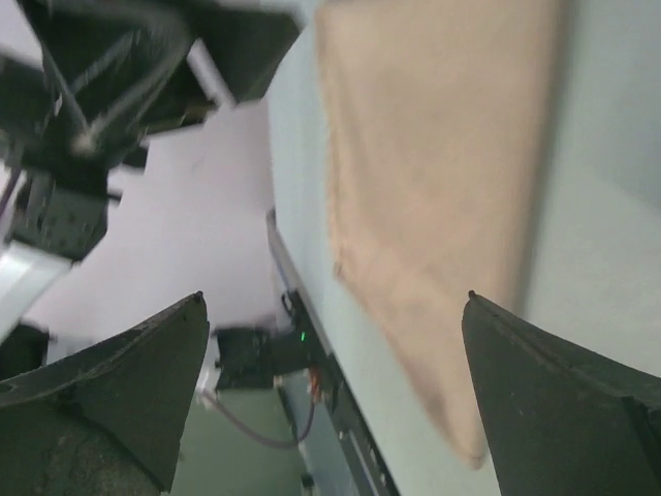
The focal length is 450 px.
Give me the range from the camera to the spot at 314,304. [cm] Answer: roughly 62.1 centimeters
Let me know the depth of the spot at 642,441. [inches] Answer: roughly 2.4 inches
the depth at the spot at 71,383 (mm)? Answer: roughly 75 millimeters
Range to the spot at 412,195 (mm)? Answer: roughly 279 millimeters
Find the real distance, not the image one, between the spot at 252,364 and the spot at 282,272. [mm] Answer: roughly 230 millimeters
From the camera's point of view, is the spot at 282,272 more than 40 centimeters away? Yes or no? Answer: yes
